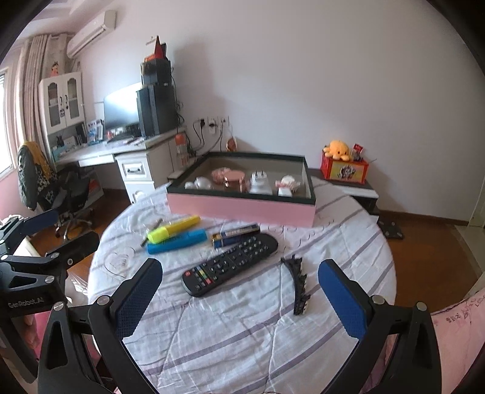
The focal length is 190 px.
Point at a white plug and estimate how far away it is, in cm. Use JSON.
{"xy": [260, 181], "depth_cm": 35.8}
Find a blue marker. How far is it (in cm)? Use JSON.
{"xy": [177, 241], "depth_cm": 27.9}
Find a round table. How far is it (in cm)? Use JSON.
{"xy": [242, 348], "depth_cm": 15.0}
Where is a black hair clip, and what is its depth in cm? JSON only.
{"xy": [299, 285], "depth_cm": 20.6}
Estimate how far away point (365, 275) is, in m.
0.210
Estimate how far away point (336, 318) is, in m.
0.165
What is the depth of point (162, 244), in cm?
27.2
